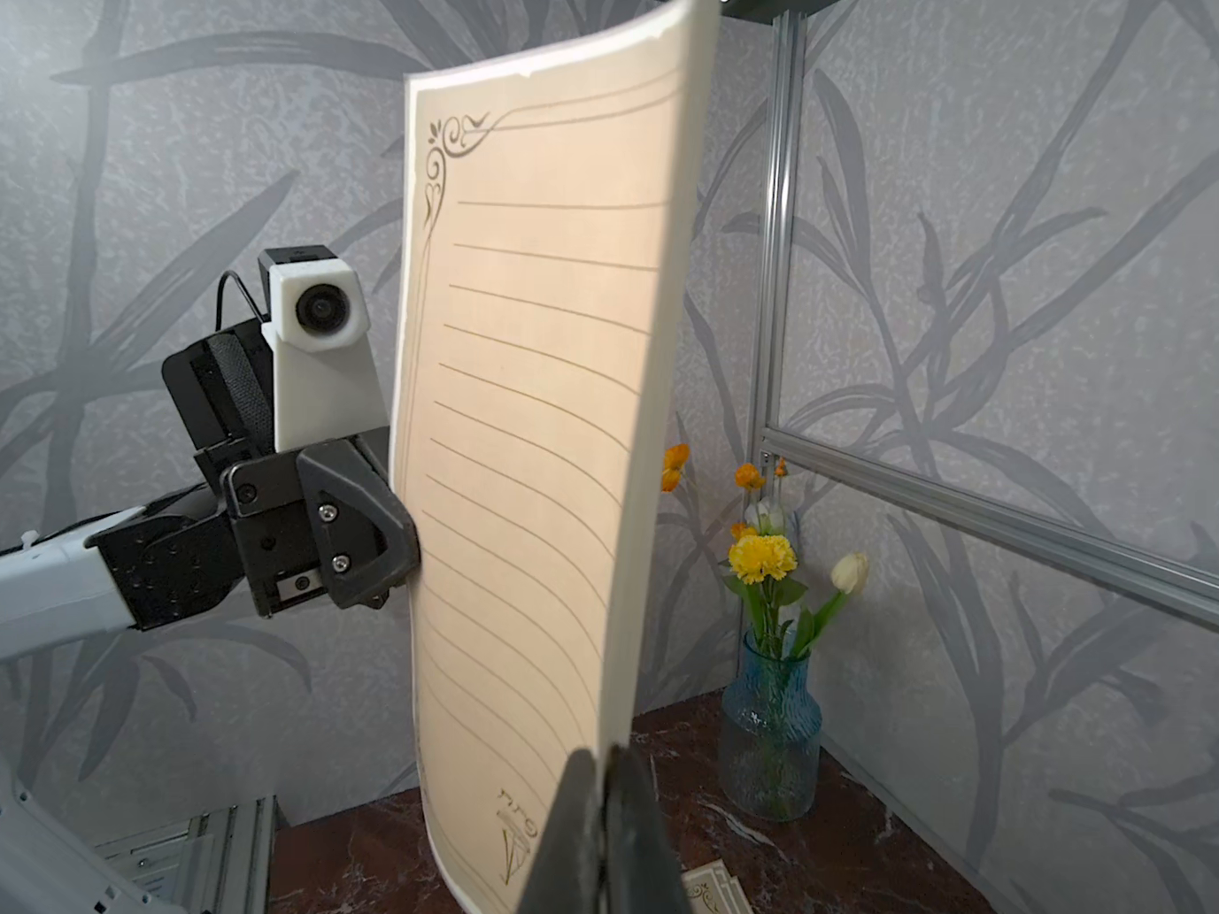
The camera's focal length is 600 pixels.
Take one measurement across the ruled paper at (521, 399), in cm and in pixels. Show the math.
Actual size ~ 23.9 cm
Edges: (463, 905), (562, 48)
Size in pixels = sqrt((562 - 463)**2 + (905 - 48)**2) = 863 px
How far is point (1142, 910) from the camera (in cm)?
55.0
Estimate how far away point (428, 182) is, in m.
0.18
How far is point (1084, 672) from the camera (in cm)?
57.7
